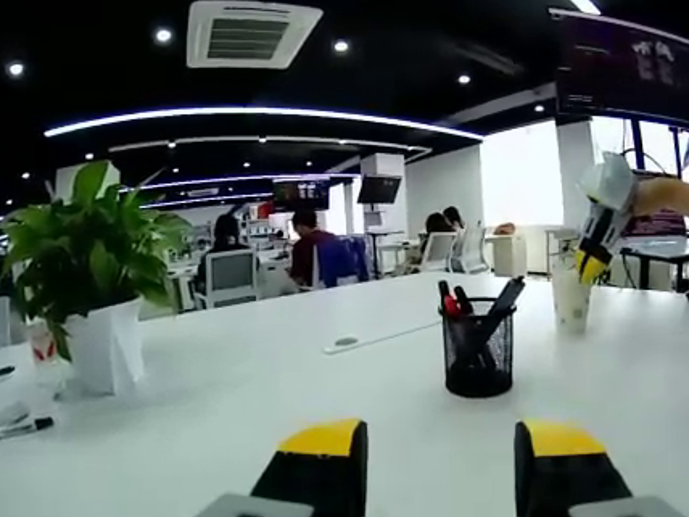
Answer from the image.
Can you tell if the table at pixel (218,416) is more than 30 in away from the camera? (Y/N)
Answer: N
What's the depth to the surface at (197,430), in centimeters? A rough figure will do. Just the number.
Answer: 32
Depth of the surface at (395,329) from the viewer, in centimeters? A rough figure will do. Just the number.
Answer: 63
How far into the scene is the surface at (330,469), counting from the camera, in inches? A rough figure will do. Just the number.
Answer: 3
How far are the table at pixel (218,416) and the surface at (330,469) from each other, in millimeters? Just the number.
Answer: 339
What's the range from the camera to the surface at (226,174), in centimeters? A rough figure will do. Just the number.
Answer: 627
